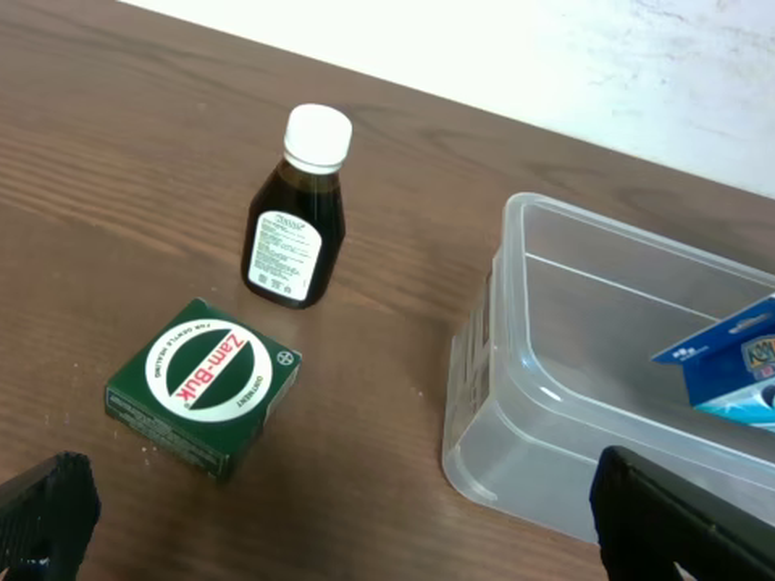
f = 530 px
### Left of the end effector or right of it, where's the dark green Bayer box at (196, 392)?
Left

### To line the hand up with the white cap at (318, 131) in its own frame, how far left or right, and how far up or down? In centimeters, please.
Left by 0.6 centimeters; up by 3.2 centimeters

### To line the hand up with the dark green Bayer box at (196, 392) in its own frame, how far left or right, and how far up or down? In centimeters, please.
Left by 5.9 centimeters; down by 6.8 centimeters

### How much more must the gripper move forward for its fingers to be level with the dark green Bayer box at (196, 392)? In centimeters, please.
11.6 centimeters

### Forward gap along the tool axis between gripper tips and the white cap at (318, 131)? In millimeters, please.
179 millimeters

